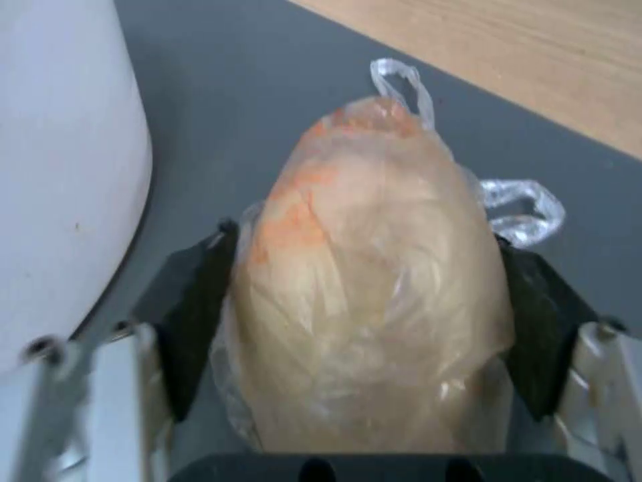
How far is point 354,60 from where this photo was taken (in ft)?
0.633

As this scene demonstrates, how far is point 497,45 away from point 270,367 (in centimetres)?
19.2

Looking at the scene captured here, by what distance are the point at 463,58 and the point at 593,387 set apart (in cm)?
15.5

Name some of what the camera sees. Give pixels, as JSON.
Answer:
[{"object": "knotted bag", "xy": [364, 288]}]

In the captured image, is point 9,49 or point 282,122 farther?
point 282,122

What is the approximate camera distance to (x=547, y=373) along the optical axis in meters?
0.080

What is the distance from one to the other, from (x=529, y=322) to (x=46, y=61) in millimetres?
151

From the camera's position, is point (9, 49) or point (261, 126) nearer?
point (9, 49)

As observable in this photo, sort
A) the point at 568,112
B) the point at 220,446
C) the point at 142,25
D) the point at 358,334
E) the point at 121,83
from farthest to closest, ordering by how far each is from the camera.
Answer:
1. the point at 142,25
2. the point at 568,112
3. the point at 121,83
4. the point at 220,446
5. the point at 358,334

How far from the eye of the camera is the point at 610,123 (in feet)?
0.497

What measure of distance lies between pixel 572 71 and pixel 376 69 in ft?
0.342

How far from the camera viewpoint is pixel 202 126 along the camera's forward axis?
0.178 metres

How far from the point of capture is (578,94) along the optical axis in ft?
0.535

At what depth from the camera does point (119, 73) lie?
126 millimetres

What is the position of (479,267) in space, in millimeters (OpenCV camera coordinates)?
(43, 5, 88)

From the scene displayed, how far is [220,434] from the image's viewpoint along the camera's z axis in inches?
4.20

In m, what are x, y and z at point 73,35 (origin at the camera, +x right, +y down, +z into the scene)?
(-0.081, -0.050, 0.104)

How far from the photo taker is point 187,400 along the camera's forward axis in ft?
0.276
